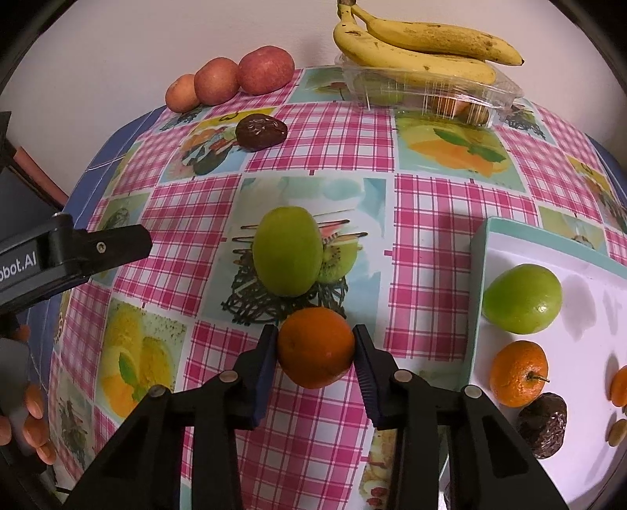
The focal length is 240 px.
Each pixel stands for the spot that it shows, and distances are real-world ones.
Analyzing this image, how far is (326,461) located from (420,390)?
3.17 inches

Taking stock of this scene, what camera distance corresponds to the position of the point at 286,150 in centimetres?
18.5

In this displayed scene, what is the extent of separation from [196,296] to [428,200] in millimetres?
174

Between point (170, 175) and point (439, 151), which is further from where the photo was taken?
point (170, 175)

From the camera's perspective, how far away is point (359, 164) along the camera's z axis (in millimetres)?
164

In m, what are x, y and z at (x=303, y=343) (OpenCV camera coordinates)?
(-0.004, 0.031, 0.096)

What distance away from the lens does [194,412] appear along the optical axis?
0.061 meters

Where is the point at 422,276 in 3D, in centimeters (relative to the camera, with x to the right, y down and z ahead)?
(6.5, 0.4, 13.1)

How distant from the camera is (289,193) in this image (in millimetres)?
168

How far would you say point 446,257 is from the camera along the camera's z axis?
131mm

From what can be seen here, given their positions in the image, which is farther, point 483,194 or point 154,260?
point 154,260

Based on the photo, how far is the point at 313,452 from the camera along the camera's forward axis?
0.105 meters

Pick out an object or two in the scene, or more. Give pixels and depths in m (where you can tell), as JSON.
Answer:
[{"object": "wrinkled dark brown fruit", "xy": [544, 425]}, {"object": "smooth oval green fruit", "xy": [287, 250], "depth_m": 0.117}, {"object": "pink-checked oilcloth table", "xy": [321, 149], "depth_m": 0.177}, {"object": "round green fruit", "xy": [523, 298]}, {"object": "small round orange mandarin", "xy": [316, 346], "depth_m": 0.095}]

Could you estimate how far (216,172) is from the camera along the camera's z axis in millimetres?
195

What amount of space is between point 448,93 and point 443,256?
15.1 cm

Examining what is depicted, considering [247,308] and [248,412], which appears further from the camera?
[247,308]

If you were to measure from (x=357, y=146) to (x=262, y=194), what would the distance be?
8.4 cm

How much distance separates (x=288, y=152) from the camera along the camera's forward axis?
0.183 m
